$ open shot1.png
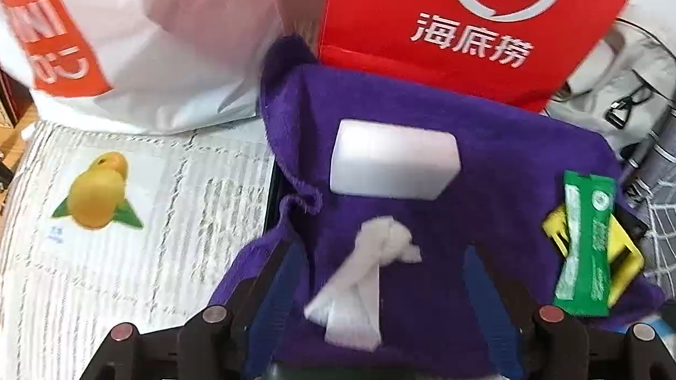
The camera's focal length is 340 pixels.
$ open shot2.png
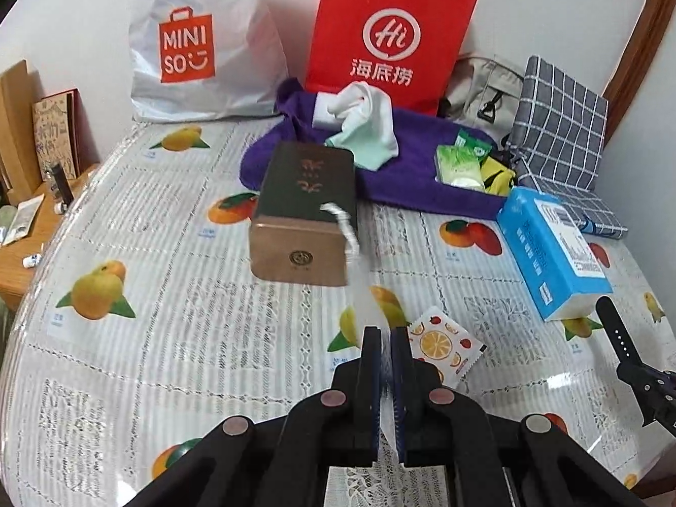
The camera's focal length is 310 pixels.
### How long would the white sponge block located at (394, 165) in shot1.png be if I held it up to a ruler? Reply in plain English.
Roughly 8.3cm.

